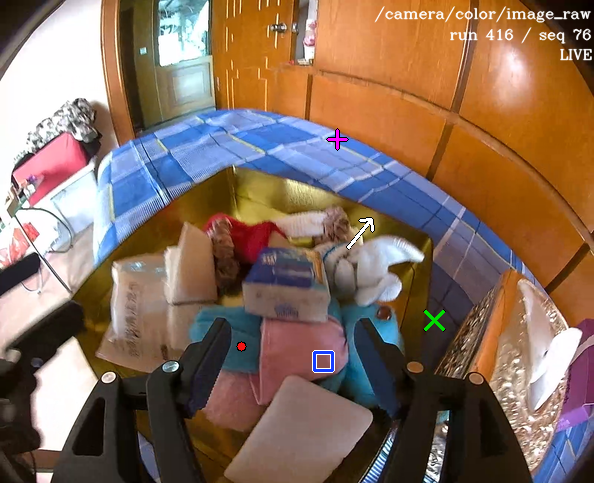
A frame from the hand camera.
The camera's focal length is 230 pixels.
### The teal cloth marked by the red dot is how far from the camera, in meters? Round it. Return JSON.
{"estimate_m": 0.13}

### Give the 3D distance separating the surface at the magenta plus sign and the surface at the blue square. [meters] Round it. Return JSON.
{"estimate_m": 0.49}

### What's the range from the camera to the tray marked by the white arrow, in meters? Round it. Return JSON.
{"estimate_m": 0.24}

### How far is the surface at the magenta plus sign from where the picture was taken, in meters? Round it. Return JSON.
{"estimate_m": 0.47}

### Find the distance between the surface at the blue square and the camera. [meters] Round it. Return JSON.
{"estimate_m": 0.12}

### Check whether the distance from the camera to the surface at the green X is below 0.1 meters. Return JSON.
{"estimate": false}

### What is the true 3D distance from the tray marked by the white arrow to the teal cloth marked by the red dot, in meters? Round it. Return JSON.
{"estimate_m": 0.19}

